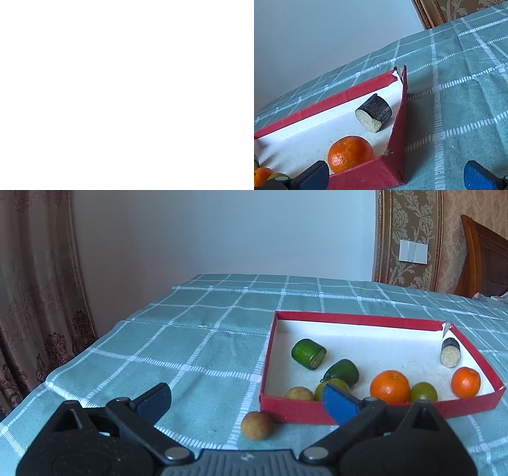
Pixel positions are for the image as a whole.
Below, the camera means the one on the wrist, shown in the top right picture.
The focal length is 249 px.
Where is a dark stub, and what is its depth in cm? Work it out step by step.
Pixel: (374, 115)
Edges: (362, 125), (386, 101)
Span in pixels = √((386 - 362)² + (125 - 101)²) = 34 px
Actual span ≈ 4.1 cm
Depth = focal length · actual span / span in pixels = 249 · 4.1 / 34 = 30.0 cm
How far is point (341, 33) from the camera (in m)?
0.899
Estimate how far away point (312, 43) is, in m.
0.904
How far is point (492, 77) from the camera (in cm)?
28.4
